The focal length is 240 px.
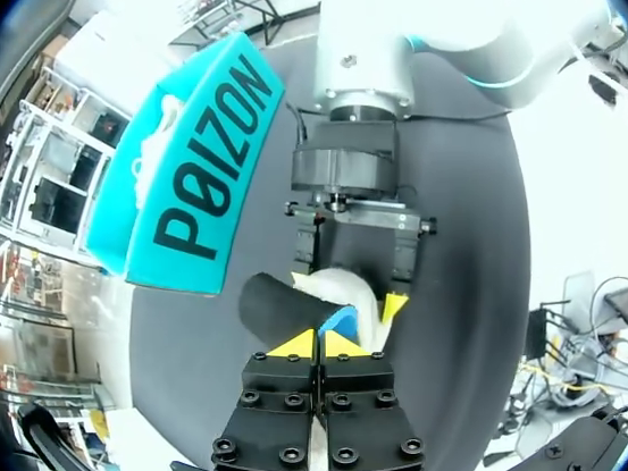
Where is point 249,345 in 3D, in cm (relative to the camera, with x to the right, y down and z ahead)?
(-8.8, 14.8, 29.1)

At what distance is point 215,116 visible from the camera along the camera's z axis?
27.5 centimetres

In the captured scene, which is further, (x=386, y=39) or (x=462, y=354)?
(x=462, y=354)

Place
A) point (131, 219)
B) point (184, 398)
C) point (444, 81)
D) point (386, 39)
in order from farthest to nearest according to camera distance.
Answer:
point (131, 219)
point (184, 398)
point (444, 81)
point (386, 39)

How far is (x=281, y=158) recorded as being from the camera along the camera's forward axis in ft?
1.163

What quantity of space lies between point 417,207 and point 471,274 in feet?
0.325

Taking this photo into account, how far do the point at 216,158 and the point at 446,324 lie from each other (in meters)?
0.345

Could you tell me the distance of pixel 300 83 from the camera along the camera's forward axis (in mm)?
395

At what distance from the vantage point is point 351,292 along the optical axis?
177mm

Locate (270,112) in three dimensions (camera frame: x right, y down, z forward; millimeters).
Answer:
(-77, -217, 380)

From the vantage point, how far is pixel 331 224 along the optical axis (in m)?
0.293

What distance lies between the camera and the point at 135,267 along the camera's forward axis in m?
0.205

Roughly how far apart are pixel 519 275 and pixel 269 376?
27.0 centimetres

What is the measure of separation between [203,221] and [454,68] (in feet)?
1.533

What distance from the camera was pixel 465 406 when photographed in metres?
0.173

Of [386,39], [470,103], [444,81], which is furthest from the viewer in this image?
[444,81]

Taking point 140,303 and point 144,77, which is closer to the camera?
point 140,303

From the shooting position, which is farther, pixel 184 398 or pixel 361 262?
pixel 184 398

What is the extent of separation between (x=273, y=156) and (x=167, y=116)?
286 mm

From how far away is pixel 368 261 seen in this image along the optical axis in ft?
0.864

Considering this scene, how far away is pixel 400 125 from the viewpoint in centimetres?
29.3

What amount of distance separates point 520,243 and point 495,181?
0.269 feet

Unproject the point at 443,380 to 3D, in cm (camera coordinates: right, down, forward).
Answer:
(13.7, 15.5, 19.4)
